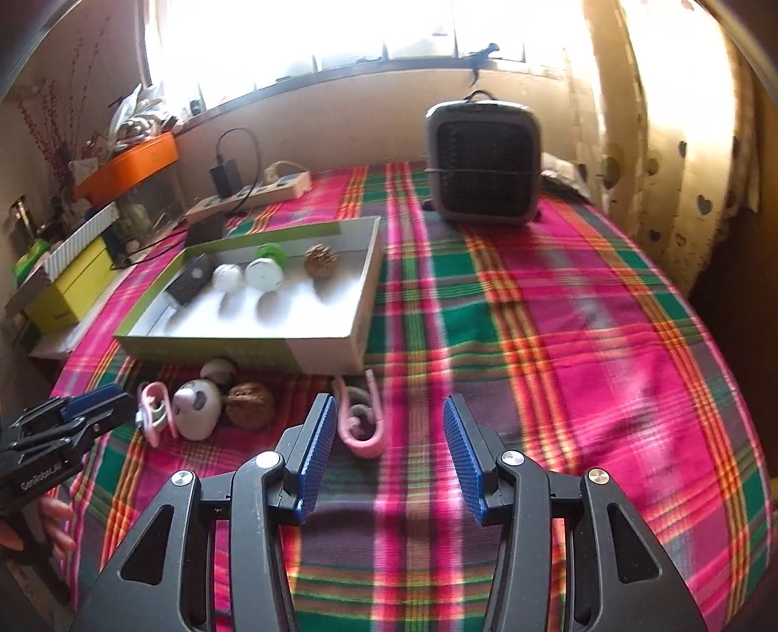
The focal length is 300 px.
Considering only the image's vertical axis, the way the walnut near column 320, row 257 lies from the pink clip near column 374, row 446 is up.
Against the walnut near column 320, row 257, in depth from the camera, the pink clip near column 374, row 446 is closer.
